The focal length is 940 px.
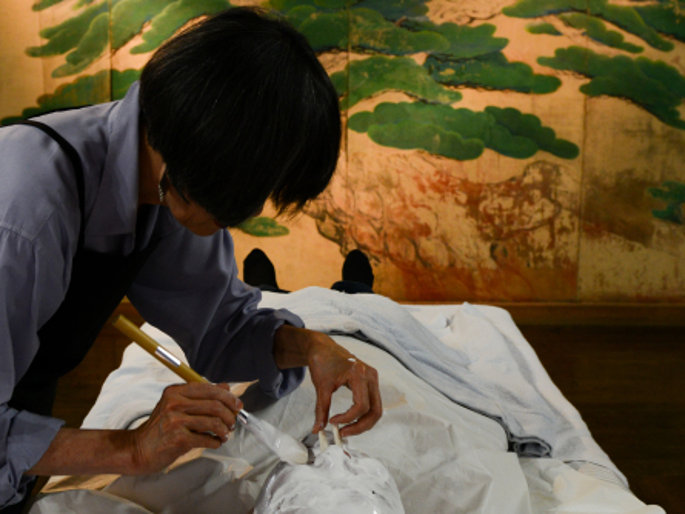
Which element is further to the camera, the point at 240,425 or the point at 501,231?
the point at 501,231

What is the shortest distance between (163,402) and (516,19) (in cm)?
372

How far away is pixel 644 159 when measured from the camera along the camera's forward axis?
455 cm

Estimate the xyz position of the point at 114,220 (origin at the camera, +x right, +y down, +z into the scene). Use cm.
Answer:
(-28, -4, 112)

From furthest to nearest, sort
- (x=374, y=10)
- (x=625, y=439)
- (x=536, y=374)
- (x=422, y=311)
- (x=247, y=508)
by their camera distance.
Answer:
(x=374, y=10), (x=625, y=439), (x=422, y=311), (x=536, y=374), (x=247, y=508)

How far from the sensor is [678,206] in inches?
181

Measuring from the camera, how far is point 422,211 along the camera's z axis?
4555 mm

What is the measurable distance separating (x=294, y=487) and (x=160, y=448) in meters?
0.19

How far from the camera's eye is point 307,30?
4329 mm

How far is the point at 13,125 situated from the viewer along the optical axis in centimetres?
110

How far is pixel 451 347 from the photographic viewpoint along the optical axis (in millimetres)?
2135

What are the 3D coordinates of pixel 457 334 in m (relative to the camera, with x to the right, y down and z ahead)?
(0.28, 0.19, 2.38)

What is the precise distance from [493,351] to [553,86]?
2.53 metres

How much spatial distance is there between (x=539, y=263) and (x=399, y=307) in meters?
2.71

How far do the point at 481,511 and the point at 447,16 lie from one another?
3.39 m

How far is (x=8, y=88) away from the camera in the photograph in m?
4.36

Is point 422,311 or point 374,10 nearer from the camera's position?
point 422,311

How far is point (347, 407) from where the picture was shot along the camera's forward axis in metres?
1.58

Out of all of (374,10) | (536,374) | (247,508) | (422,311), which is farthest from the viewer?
(374,10)

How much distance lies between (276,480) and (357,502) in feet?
0.37

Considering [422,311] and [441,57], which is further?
[441,57]

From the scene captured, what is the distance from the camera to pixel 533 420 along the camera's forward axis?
1.78m

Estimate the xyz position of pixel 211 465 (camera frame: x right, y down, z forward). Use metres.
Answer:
(-0.19, 0.30, 1.36)
